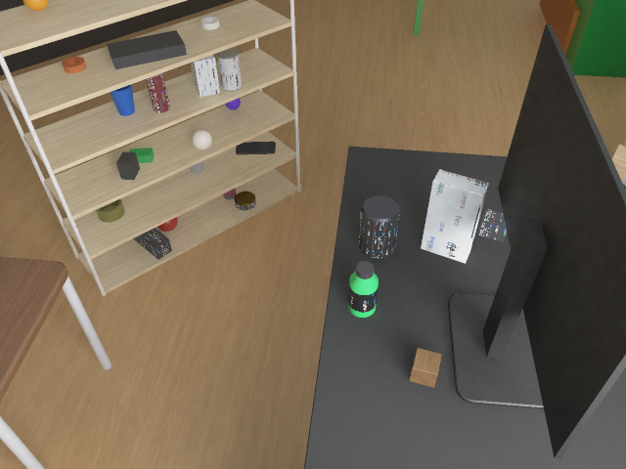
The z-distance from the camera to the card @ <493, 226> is 1177 mm.
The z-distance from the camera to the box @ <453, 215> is 1039 mm.
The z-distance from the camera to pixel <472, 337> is 971 mm.
